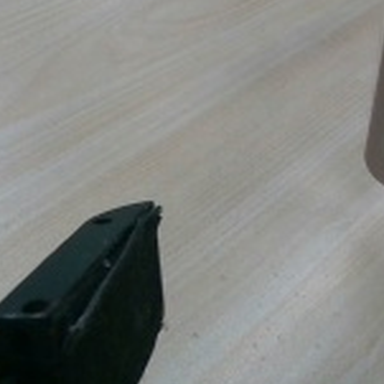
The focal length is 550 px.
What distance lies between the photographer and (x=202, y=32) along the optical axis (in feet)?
0.864

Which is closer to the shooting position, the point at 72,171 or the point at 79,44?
the point at 72,171

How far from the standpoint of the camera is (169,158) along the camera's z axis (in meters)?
0.212

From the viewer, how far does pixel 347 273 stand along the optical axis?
0.553 feet

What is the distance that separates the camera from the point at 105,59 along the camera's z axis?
256mm

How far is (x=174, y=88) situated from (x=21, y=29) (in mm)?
87

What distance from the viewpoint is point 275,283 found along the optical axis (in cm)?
17.0

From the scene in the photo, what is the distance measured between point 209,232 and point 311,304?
42 millimetres

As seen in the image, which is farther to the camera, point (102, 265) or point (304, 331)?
point (304, 331)

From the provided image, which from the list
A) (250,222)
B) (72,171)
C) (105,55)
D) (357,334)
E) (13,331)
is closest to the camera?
(13,331)

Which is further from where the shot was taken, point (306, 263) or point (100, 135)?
point (100, 135)

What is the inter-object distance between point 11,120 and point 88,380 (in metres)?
0.178

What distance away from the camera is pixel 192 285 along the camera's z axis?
0.174 meters

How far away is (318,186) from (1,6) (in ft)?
0.622

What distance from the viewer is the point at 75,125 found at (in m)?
0.229

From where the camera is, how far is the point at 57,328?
0.069 meters

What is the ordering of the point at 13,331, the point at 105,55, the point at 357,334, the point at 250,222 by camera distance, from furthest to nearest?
the point at 105,55 → the point at 250,222 → the point at 357,334 → the point at 13,331

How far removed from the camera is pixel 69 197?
0.205m

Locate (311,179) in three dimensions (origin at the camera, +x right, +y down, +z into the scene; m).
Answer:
(0.043, -0.005, 0.196)

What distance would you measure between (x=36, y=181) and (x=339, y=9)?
163 mm

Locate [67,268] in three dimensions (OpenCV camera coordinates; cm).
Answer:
(-1.6, 1.0, 8.0)

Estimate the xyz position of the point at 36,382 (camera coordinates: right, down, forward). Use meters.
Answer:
(-0.018, 0.023, 0.071)

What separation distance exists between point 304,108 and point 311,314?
0.307 feet
